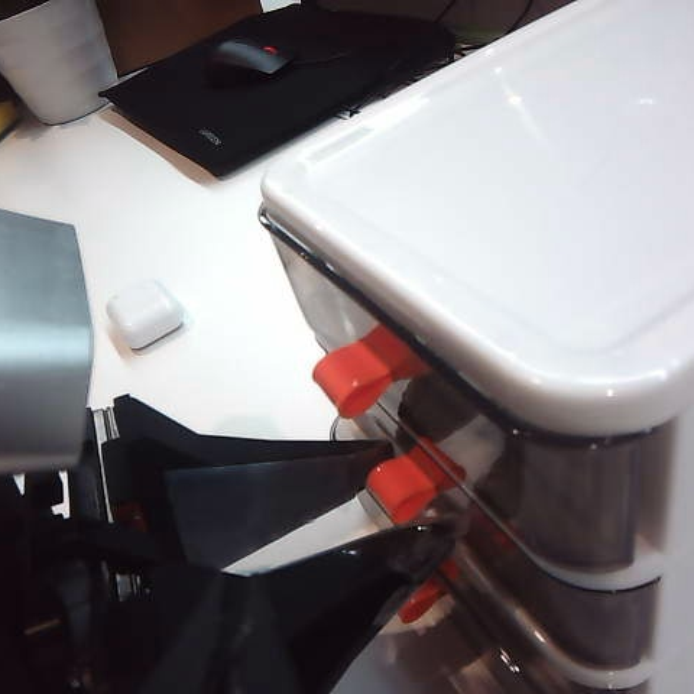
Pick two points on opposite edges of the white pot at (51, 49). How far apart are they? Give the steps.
Physical size ≈ 13.1 cm
Edge pixels: (7, 79), (106, 43)
Size in the image = √((106 − 7)² + (79 − 43)²) = 105 px
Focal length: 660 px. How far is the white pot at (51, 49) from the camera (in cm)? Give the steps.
Depth = focal length × physical size / size in the image = 660 × 13.1 / 105 = 82.3 cm
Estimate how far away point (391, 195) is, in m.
0.159
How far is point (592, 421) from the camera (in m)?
0.099
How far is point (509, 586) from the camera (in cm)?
16.0
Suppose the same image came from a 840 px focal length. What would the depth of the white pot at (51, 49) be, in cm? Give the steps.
Depth = focal length × physical size / size in the image = 840 × 13.1 / 105 = 104.8 cm
